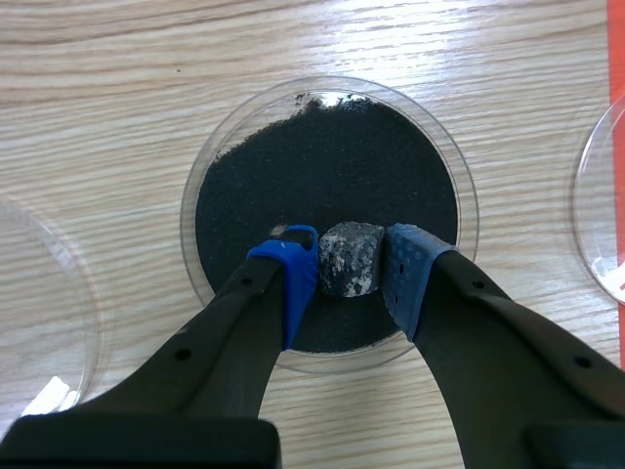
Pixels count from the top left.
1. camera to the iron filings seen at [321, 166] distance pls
I'd say 12.9 cm.
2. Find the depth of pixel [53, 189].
Looks like 12.7 cm.
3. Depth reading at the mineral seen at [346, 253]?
13.6 cm, roughly.
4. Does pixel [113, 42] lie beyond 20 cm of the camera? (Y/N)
N
